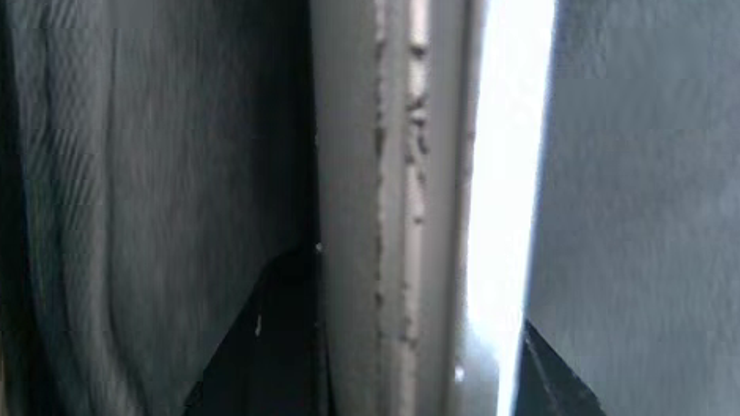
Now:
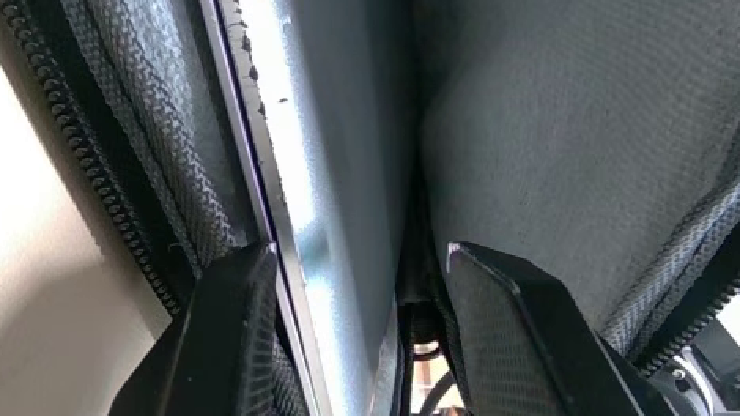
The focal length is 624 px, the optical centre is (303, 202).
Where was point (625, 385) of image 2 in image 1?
on the gripper
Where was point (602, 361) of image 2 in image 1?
on the gripper
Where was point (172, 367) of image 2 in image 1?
on the gripper
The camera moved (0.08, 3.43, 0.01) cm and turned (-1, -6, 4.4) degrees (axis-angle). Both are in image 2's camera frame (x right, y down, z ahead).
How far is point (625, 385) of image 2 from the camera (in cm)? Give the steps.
In image 1: it moves with the camera, so can't triangulate
Estimated depth ≈ 6.5 cm
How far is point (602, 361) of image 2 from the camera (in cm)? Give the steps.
In image 1: it moves with the camera, so can't triangulate
Estimated depth ≈ 6.8 cm
